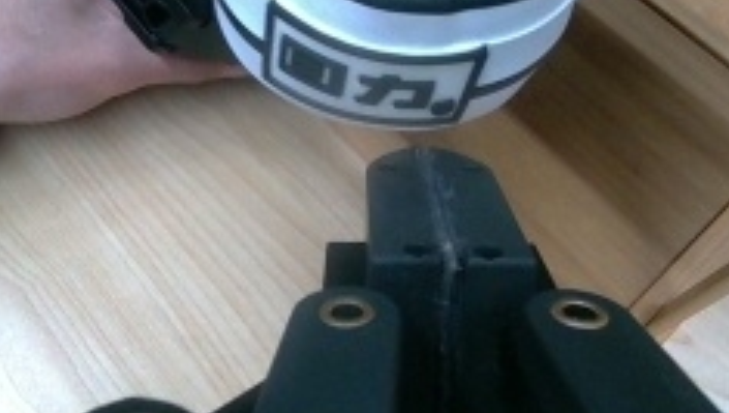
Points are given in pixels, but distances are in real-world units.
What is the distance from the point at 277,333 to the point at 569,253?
0.142 meters

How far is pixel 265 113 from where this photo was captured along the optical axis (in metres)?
0.346

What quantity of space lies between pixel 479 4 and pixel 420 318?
5.5cm

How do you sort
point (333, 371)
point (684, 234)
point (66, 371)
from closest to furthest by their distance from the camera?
point (333, 371) → point (66, 371) → point (684, 234)

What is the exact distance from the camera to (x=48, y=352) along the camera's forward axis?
0.281 metres

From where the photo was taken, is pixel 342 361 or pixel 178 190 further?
pixel 178 190

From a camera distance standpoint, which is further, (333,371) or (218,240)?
(218,240)

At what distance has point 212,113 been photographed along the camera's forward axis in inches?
13.47

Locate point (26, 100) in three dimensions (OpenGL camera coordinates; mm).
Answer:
(-138, 43, -271)

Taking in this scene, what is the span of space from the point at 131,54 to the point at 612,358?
0.249 m

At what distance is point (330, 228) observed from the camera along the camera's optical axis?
1.050 feet

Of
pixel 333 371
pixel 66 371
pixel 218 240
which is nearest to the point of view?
pixel 333 371

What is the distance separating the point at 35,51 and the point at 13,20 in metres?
0.014

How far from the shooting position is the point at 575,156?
0.349 metres

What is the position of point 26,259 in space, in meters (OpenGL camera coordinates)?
(-0.150, -0.023, -0.297)

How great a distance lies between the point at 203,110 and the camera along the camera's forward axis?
0.342m

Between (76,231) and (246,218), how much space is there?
3.04 inches

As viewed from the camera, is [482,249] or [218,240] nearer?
[482,249]

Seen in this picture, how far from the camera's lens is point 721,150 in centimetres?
36.1

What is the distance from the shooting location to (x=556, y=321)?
0.074 meters

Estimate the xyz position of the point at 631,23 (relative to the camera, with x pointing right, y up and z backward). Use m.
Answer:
(0.158, 0.109, -0.397)

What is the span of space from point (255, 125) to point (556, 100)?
0.530 feet

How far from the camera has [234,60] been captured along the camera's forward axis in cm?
27.4
